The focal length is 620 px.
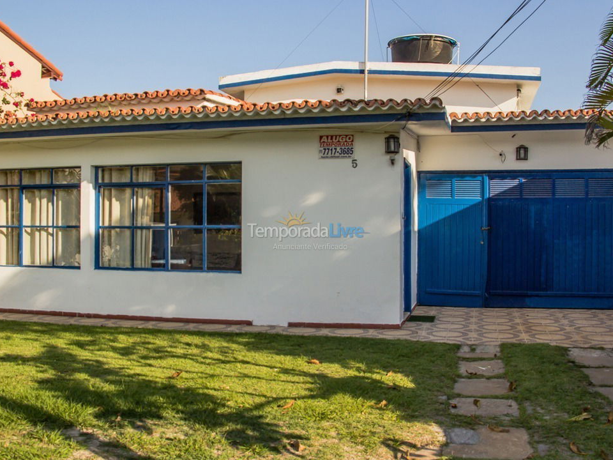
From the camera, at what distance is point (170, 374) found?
5.57 m

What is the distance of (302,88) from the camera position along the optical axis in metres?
14.7

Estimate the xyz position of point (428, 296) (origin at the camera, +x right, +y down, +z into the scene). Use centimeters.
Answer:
(199, 108, 1016)

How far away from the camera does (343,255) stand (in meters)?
8.17

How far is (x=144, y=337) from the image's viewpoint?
7450 mm

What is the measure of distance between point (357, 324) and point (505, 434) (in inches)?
162

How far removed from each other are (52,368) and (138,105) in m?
5.97

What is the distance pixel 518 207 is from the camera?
9.86 meters

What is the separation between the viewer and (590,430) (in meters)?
4.07

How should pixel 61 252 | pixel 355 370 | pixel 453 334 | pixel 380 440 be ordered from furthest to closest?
pixel 61 252 > pixel 453 334 > pixel 355 370 > pixel 380 440

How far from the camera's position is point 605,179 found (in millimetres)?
9637

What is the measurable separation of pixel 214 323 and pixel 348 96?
7365 millimetres

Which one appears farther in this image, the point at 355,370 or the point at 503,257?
the point at 503,257

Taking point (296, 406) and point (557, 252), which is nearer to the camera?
point (296, 406)

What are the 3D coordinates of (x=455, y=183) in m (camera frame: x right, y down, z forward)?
(2.40, -0.75, 10.03)

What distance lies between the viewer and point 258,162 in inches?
334

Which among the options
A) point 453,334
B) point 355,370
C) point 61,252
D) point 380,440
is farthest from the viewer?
point 61,252

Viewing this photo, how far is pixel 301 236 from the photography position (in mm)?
8321

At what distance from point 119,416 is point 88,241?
536 centimetres

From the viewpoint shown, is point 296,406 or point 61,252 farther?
point 61,252

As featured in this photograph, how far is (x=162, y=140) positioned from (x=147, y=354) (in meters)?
3.49

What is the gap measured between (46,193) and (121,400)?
19.3 ft

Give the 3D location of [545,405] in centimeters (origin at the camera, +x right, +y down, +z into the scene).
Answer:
(179, 131, 467)
